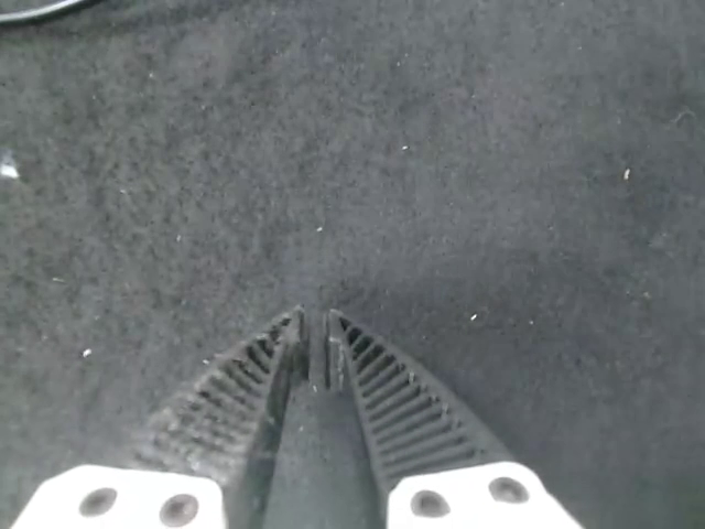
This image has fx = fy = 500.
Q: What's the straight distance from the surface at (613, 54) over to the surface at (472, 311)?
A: Roughly 8.4 cm
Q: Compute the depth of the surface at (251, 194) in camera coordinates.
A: Roughly 14.0 cm
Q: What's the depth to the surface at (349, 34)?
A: Roughly 14.1 cm
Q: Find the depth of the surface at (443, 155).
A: Roughly 14.2 cm
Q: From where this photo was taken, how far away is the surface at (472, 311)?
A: Roughly 13.8 cm
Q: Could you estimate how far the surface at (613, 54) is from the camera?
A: Roughly 14.4 cm
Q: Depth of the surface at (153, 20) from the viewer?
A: Roughly 13.6 cm
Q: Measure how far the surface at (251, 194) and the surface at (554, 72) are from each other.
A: Roughly 9.3 cm
